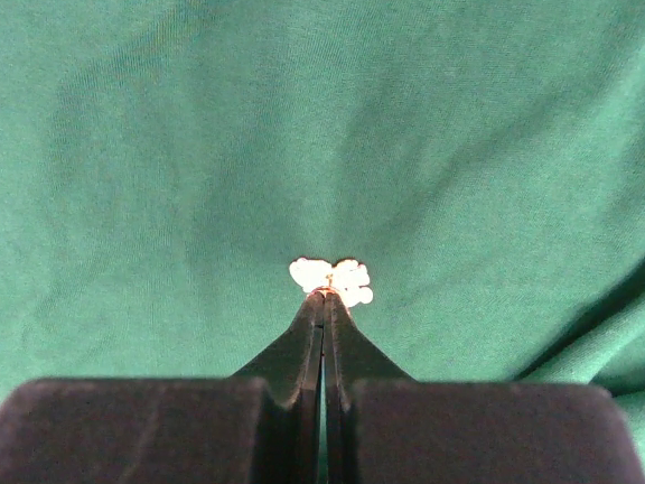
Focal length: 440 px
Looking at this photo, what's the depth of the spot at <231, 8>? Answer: 123 millimetres.
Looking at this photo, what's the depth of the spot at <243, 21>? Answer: 124 millimetres.
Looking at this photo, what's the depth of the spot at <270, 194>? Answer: 150 millimetres.
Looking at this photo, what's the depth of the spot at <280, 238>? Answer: 158 millimetres.
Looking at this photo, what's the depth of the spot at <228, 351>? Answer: 187 millimetres.
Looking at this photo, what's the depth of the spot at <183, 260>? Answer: 166 millimetres.
